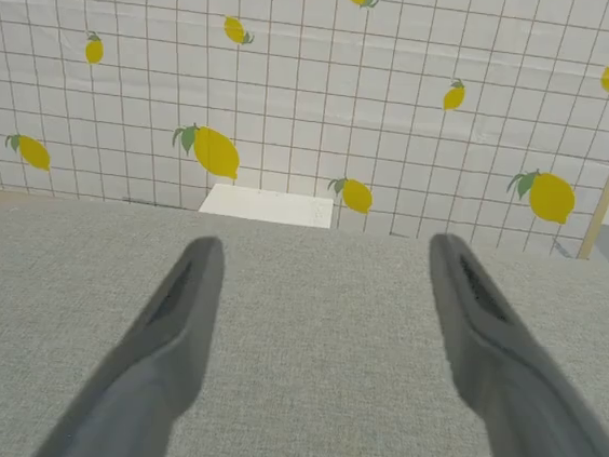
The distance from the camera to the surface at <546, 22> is 79.3 centimeters.
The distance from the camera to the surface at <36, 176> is 102.0 centimeters.
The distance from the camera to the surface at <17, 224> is 40.1 centimeters.
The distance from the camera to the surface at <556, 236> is 96.9 centimeters.
